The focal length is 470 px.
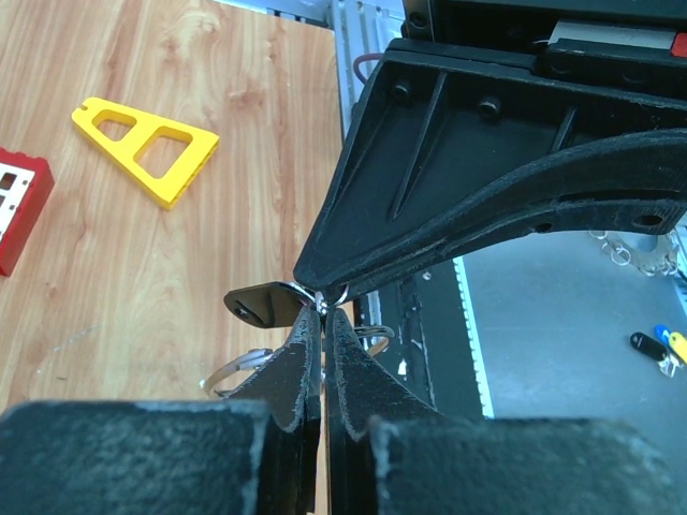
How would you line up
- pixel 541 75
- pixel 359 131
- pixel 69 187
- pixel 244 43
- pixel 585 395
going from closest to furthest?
pixel 541 75 → pixel 359 131 → pixel 69 187 → pixel 585 395 → pixel 244 43

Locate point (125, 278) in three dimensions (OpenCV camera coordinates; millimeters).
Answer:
(-187, 18, 390)

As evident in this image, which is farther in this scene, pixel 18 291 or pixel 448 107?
pixel 18 291

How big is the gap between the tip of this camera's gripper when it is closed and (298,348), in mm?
42

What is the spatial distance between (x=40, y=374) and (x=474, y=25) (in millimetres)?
365

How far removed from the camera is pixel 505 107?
0.142m

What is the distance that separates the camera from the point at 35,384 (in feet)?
1.089

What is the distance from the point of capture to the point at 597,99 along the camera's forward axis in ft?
0.411

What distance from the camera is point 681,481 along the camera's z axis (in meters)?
0.495

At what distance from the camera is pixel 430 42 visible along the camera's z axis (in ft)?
0.488

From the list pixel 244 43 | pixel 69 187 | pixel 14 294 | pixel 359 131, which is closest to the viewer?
pixel 359 131

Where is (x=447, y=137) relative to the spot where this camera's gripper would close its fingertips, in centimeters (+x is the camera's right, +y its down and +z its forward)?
(3.9, -5.7, 0.1)

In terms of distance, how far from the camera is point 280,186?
0.488m

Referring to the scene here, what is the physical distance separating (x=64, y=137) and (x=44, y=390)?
0.772ft

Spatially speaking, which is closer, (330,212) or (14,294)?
(330,212)

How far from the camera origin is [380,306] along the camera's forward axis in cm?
46.4

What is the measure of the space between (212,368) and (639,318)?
0.519 metres

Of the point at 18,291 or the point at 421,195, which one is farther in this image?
the point at 18,291

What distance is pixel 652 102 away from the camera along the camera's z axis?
0.394ft

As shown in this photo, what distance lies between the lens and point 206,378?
37.4 cm

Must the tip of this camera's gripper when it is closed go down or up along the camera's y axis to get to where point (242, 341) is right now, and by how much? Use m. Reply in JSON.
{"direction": "down", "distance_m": 0.054}

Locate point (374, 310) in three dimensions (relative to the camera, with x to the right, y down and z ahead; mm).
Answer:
(30, 52, 459)

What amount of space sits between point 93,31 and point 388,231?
51.0cm

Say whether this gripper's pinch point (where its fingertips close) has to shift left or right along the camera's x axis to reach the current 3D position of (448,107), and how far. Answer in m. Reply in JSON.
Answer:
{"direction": "right", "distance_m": 0.040}

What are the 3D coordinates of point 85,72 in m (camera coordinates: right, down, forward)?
(-0.267, -0.191, 0.468)

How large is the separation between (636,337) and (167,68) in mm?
626

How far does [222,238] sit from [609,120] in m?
0.362
